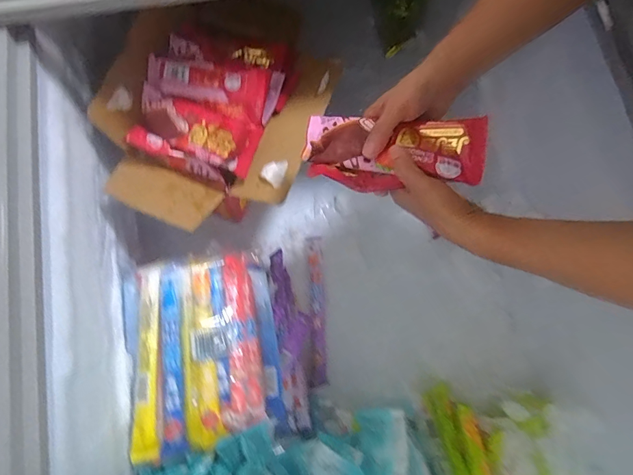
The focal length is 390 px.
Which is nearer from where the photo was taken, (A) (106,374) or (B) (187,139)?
(A) (106,374)

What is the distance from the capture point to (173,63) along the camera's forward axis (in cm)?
54.5

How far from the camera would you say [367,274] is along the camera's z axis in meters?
0.767

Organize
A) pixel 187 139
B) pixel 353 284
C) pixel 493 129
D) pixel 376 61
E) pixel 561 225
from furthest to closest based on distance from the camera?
pixel 376 61 → pixel 353 284 → pixel 493 129 → pixel 187 139 → pixel 561 225

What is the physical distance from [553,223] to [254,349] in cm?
40.5

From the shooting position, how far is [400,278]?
76.9cm

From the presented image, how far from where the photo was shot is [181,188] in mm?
562

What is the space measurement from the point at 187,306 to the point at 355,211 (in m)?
0.380

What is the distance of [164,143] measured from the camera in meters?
0.555

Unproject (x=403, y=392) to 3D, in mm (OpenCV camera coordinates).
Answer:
(153, 276, 710)

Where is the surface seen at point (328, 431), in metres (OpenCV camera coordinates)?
(0.018, 0.323, 0.651)

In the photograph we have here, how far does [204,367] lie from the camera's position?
1.776ft

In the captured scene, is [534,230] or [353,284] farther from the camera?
[353,284]

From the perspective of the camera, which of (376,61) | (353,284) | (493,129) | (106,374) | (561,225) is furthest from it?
(376,61)

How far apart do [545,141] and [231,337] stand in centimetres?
56.9

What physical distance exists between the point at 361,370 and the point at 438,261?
0.826ft

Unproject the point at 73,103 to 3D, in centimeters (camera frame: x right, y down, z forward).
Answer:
(-33.9, -18.8, 51.0)

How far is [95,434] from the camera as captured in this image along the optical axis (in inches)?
17.09

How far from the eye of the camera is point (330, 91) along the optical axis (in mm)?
606

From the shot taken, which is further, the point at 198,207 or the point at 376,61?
the point at 376,61

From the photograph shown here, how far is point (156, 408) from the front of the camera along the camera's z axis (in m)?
0.508

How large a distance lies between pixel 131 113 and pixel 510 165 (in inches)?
23.91

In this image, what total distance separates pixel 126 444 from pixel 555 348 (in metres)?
0.693
